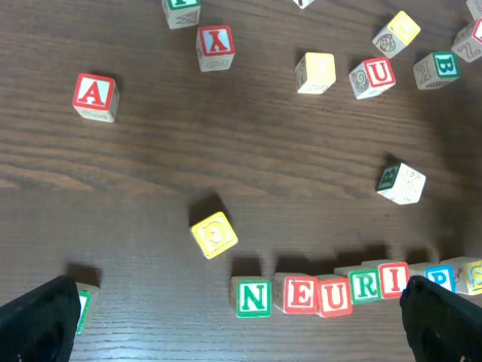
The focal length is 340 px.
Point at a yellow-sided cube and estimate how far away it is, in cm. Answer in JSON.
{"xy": [213, 232], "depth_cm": 27.9}
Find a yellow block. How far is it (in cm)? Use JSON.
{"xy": [403, 26], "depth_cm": 34.7}
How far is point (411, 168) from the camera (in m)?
0.323
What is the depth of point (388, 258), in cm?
33.7
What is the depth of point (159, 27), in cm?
32.9
